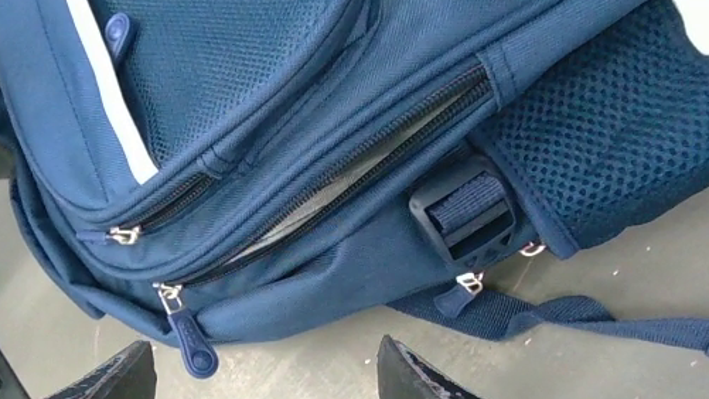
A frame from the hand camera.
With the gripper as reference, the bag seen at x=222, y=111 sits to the left.
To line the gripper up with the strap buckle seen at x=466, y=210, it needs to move 0.07 m to the right.
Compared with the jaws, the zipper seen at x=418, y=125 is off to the right.
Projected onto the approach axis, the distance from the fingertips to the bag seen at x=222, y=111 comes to 0.08 m.
